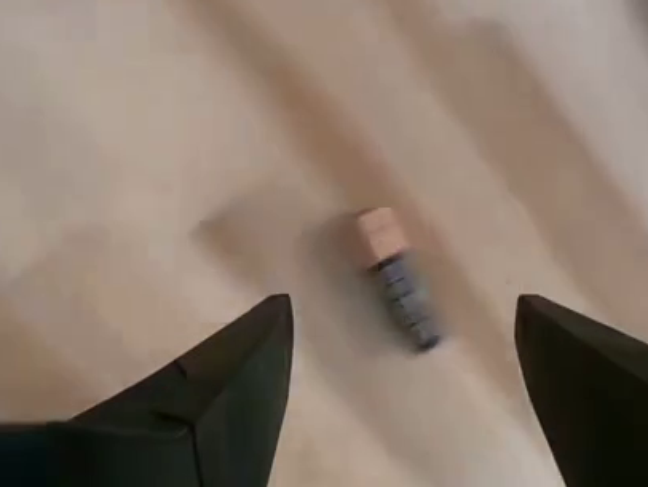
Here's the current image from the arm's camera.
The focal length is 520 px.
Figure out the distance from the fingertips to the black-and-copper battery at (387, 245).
about 2.2 in
